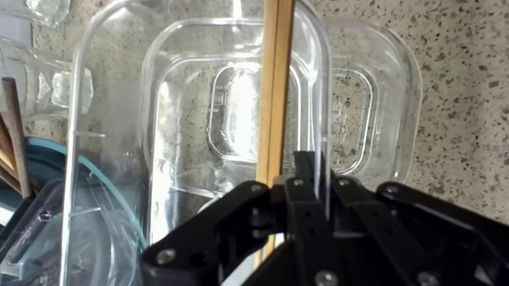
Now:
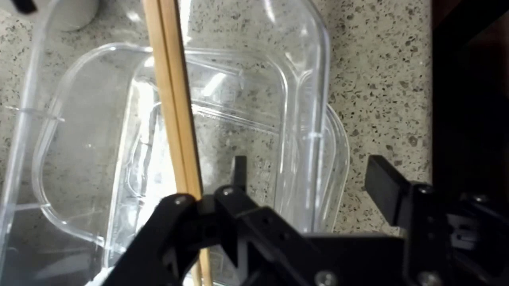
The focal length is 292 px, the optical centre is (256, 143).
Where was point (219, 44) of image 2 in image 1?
out of view
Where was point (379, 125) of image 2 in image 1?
[470, 44]
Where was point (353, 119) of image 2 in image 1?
[438, 41]
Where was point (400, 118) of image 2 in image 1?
[498, 33]
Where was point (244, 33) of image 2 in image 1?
out of view
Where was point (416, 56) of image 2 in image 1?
out of view
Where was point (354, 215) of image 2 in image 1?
[440, 144]
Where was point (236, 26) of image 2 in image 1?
out of view
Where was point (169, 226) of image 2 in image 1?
on the gripper
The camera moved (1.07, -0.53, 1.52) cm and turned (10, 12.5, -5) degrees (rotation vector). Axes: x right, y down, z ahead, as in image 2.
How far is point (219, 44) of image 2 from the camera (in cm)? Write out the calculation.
Same point in image 1: out of view, so can't triangulate
Depth by eye ~ 27.3 cm
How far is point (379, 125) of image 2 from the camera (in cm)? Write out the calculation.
Same point in image 1: (470, 44)
Lens distortion: small
Without the rotation = (470, 44) rotated by (-10, -12.5, 5) degrees = (383, 120)
Parallax in y = 120 - 125 = -5 px, too small to triangulate
Depth by eye ~ 24.9 cm
